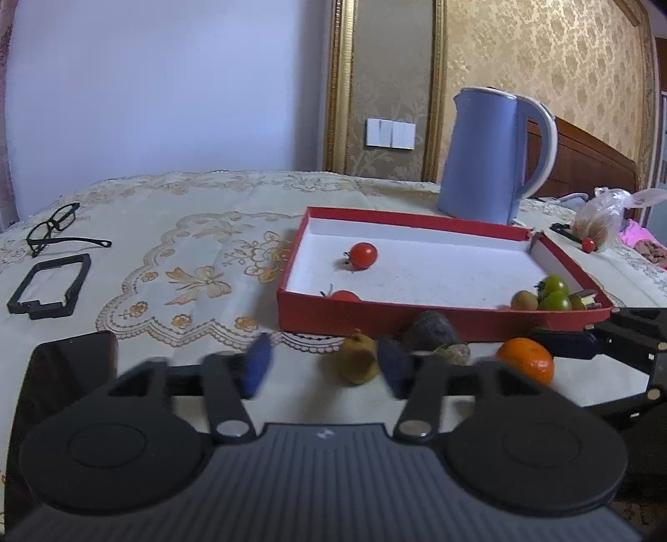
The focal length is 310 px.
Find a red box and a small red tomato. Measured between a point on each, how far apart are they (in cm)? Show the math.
Red box: at (457, 268), depth ≈ 31.4 cm
Small red tomato: at (362, 254), depth ≈ 29.0 cm
Offset across the image ≈ 10.8 cm
Depth offset = 31.4 - 29.0 = 2.4 cm
Total distance = √(offset across the image² + depth offset²) = √(10.8² + 2.4²) = 11.1 cm
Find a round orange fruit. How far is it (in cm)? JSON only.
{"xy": [522, 352], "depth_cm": 15.3}
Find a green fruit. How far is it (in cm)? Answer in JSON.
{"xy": [557, 299], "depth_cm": 21.5}
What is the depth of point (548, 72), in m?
0.957
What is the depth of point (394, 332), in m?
0.206
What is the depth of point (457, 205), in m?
0.475
